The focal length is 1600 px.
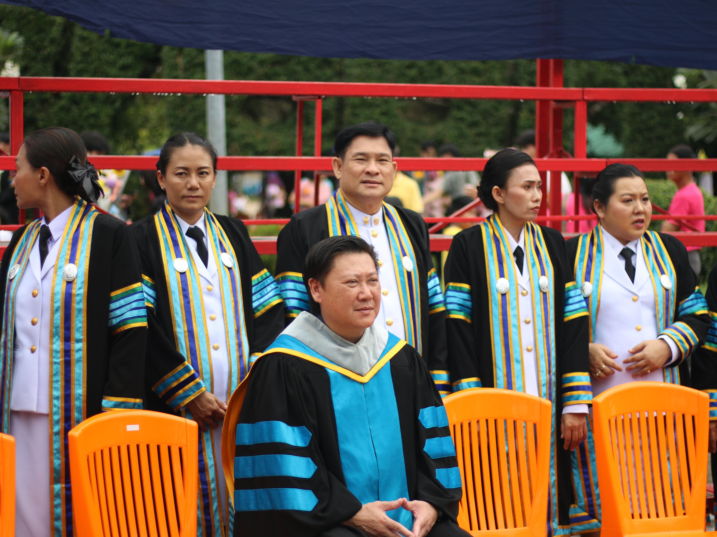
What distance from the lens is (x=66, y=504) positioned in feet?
18.4

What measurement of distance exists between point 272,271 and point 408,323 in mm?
8486

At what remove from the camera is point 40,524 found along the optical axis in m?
5.57

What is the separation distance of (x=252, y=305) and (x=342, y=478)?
1671 mm

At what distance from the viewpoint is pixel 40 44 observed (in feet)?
96.9

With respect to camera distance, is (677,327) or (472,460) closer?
(472,460)

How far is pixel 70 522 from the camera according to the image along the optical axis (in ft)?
18.4

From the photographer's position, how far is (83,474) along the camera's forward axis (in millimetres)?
4571

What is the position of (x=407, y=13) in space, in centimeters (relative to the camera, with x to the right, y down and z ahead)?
(28, -146, 913)

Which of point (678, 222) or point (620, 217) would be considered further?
point (678, 222)

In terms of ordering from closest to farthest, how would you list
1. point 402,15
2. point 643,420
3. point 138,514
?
point 138,514 < point 643,420 < point 402,15

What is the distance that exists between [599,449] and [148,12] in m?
3.91

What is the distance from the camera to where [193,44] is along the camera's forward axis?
334 inches

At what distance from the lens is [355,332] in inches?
201

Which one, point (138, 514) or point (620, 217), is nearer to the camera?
point (138, 514)

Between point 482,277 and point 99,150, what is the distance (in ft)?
15.9

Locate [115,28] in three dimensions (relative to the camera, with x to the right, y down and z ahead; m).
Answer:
(-1.23, -1.21, 8.10)

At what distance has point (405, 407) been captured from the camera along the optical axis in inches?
198

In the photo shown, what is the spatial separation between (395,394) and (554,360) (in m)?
1.79

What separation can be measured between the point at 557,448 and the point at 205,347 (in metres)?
1.67

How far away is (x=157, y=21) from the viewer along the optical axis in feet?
27.4

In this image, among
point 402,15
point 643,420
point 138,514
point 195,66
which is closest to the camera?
point 138,514

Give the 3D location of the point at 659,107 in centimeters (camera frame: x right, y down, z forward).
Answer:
(634, -340, 3365)
